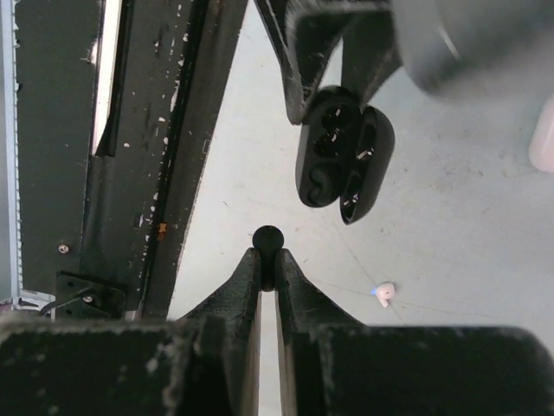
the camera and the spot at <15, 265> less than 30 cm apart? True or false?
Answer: false
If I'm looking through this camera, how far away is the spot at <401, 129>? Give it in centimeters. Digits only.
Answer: 29.4
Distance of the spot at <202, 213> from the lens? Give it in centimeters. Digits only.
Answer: 33.5
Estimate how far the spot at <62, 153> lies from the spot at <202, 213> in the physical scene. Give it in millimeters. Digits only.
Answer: 125
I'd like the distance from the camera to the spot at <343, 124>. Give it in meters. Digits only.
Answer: 0.175
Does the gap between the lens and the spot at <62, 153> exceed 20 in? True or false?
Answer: false
